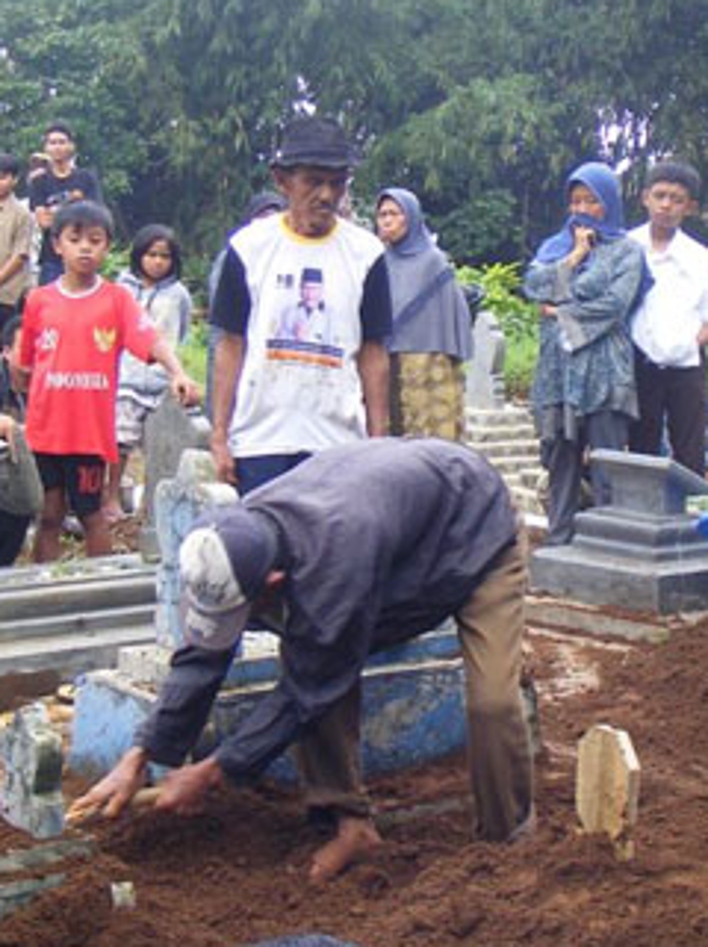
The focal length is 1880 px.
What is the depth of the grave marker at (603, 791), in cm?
451.6
